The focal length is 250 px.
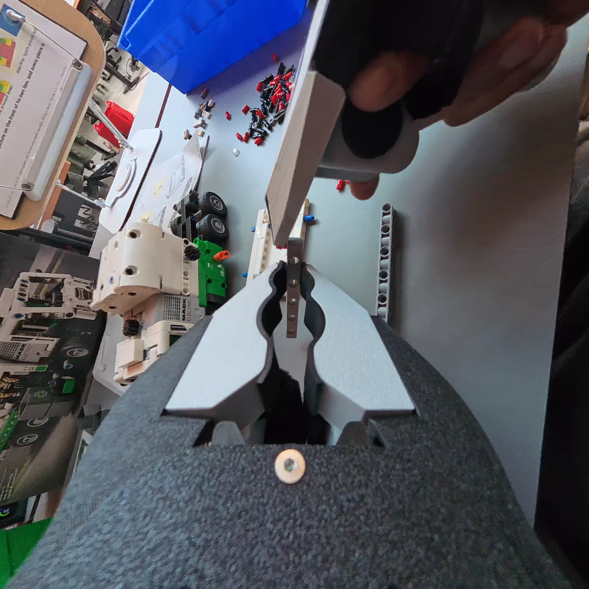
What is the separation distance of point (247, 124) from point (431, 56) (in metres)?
0.282

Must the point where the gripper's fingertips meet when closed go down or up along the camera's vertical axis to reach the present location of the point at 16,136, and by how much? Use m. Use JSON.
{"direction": "up", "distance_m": 0.212}

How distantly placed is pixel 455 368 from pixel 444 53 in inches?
5.43

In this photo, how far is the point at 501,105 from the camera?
150 mm

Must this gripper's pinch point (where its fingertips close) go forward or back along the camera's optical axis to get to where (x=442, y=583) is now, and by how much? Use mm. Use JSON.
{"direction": "back", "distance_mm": 116}

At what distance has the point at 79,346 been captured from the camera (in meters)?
0.389

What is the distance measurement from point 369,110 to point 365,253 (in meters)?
0.097

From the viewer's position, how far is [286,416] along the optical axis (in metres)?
0.088

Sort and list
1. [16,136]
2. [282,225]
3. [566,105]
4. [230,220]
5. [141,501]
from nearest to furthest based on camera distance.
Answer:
1. [141,501]
2. [282,225]
3. [566,105]
4. [230,220]
5. [16,136]

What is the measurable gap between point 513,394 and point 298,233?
0.559ft

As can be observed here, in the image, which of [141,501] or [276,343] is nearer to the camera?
[141,501]

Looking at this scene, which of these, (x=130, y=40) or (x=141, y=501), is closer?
(x=141, y=501)

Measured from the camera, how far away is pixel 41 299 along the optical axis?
35.4 cm

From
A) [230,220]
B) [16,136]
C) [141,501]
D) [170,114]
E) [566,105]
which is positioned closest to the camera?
[141,501]

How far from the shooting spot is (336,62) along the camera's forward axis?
80 millimetres

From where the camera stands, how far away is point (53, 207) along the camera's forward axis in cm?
131.6

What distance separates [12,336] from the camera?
0.332 meters

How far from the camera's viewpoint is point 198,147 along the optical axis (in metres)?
0.352

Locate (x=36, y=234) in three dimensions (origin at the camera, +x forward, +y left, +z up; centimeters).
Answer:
(101.3, 105.9, 24.7)

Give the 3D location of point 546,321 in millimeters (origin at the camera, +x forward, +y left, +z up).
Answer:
(119, -121, -13)

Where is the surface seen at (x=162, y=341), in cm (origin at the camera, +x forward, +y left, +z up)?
(17.4, 9.3, -3.3)

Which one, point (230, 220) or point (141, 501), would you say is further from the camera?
point (230, 220)

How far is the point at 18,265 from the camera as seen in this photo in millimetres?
336

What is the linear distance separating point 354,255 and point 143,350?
17.2 centimetres

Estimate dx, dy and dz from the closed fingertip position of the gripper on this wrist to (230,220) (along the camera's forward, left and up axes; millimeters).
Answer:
(133, 74, 71)

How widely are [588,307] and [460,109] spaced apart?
0.111 metres

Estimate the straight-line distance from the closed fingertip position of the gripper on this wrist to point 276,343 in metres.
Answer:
0.080
